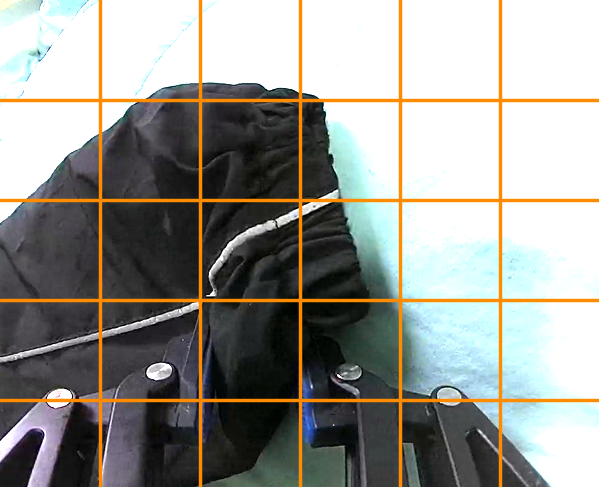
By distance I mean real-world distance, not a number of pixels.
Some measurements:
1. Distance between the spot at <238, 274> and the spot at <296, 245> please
Approximately 1.7 cm.
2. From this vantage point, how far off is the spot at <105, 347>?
Approximately 10.7 cm.
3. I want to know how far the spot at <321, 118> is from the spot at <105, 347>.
Approximately 11.4 cm.
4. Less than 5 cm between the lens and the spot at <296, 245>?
No.
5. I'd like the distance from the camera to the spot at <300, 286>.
Approximately 8.6 cm.
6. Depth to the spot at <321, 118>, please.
Approximately 10.3 cm.
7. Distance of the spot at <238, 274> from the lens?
Approximately 8.8 cm.
